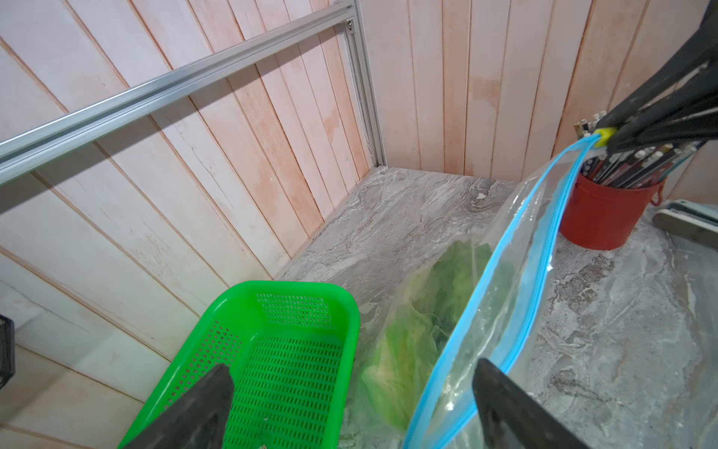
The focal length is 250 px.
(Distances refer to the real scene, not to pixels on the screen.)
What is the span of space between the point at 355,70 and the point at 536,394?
0.711 metres

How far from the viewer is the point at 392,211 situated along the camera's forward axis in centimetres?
60.7

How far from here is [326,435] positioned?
0.255 metres

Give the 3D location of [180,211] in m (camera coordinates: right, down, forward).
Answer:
(-0.277, -0.027, 0.404)

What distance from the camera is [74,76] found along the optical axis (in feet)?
0.959

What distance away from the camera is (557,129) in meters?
0.526

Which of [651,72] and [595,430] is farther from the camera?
[651,72]

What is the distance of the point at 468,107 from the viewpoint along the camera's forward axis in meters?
0.591

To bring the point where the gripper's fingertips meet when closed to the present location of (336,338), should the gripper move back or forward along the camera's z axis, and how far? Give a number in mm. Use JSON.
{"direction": "forward", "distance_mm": 321}

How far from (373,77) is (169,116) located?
0.491 meters

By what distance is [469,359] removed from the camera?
0.126m

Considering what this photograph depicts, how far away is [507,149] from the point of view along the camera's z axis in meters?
0.601

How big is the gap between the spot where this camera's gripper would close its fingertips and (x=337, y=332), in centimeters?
33.7

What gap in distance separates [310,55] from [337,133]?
170 millimetres

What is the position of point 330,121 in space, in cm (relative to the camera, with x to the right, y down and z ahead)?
(-5.6, -25.3, 63.1)

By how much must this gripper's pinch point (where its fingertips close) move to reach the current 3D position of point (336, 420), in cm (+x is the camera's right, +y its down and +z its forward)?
(-1.7, 13.6, 16.7)

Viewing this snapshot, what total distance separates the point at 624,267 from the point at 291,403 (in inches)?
21.13

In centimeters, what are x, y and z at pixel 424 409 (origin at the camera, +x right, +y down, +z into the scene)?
(3.3, 7.8, 11.6)

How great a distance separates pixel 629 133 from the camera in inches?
5.87

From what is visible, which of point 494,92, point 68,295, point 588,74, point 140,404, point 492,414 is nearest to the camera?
point 492,414

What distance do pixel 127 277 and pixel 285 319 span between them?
23.6 cm

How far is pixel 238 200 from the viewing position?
0.478 metres

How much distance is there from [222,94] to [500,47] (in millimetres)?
532

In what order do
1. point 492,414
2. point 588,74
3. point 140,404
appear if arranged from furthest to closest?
point 588,74
point 140,404
point 492,414

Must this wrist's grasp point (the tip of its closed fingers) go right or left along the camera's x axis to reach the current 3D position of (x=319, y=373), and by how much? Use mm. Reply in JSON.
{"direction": "left", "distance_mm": 52}

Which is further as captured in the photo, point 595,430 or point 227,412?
point 595,430

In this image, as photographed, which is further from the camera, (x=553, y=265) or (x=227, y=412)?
(x=553, y=265)
